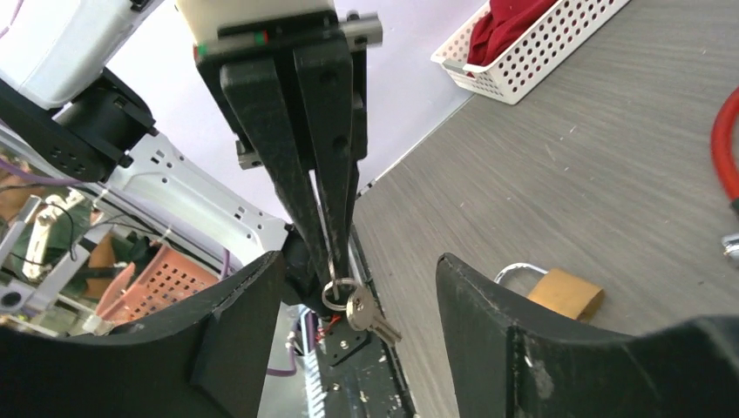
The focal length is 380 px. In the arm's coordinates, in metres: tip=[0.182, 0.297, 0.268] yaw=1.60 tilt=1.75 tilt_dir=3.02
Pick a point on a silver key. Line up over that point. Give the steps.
Silver key: pixel (370, 320)
Where the gripper would land: below the image
Error right in the image ≈ -0.025 m
Error up in the image ≈ 0.006 m
Image right, in the arm's axes = (cos(yaw), sin(yaw)) = (cos(1.60), sin(1.60)) = (-0.029, 1.000)
Image up, in the arm's axes = (-sin(yaw), cos(yaw)) = (-1.000, -0.029)
Move = error right * image right + error up * image up = -0.025 * (-0.029, 1.000) + 0.006 * (-1.000, -0.029) = (-0.005, -0.025) m
New position = tip + move = (0.182, 0.297) + (-0.005, -0.025) = (0.177, 0.272) m
Length of the move = sqrt((-0.005)^2 + (-0.025)^2) = 0.025 m
Lined up before the move (within 0.02 m)? 0.025 >= 0.02, so no
